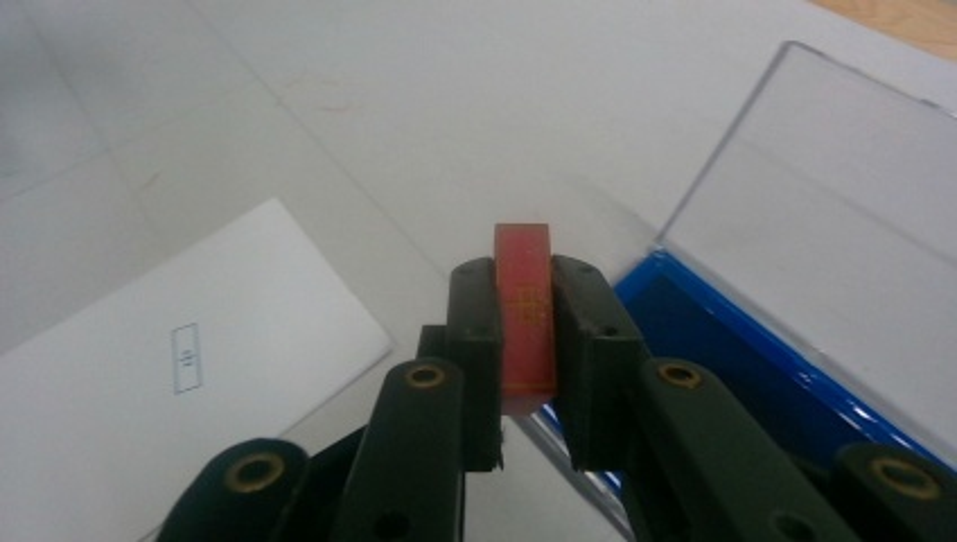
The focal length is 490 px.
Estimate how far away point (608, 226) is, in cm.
22.6
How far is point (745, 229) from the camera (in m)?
0.221
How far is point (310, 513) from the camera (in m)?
0.057
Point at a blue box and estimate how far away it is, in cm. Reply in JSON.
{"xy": [734, 362], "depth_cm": 17.4}
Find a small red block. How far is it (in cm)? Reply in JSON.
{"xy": [524, 306], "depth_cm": 9.4}
